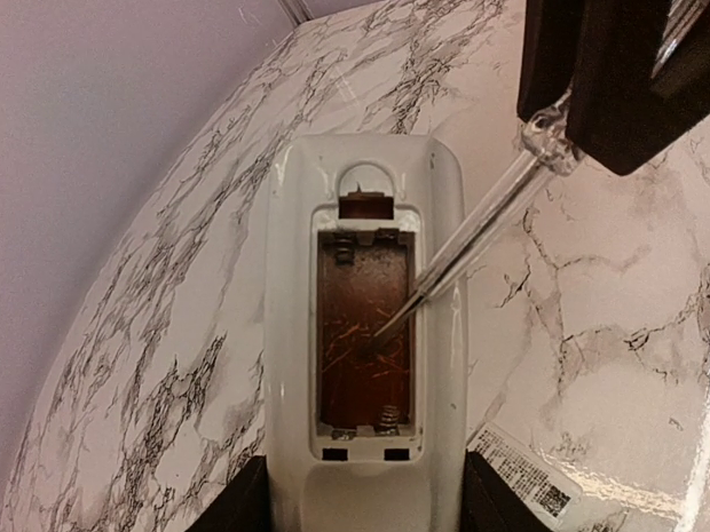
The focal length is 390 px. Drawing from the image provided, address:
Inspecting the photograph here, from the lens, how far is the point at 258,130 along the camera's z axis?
1.420 feet

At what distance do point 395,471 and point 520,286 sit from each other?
0.143 m

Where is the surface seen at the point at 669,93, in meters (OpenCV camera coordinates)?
(0.049, -0.027, 0.042)

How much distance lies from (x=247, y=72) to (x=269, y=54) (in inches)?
2.01

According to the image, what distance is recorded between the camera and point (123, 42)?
1.440ft

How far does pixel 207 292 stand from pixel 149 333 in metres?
0.081

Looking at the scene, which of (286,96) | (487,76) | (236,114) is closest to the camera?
(487,76)

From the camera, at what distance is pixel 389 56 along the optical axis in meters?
0.396

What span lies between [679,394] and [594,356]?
0.047m

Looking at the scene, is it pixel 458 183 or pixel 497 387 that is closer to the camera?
pixel 458 183

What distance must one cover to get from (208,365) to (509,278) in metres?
0.213

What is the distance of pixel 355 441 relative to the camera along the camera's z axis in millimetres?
78

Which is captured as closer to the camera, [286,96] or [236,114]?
[286,96]

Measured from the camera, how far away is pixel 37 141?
37.9cm

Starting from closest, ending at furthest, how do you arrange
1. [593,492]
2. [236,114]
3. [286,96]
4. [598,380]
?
[593,492] → [598,380] → [286,96] → [236,114]

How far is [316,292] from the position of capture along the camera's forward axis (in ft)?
0.275

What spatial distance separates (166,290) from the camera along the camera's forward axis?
0.346m

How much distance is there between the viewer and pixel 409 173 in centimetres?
8.8

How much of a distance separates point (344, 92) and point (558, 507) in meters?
0.407

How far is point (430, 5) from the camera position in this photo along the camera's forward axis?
444mm

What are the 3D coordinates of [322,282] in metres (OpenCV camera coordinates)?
(-0.007, 0.004, 0.088)

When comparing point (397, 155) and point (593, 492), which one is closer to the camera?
point (397, 155)

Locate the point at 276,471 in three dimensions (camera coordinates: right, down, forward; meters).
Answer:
(-0.018, 0.047, 0.079)
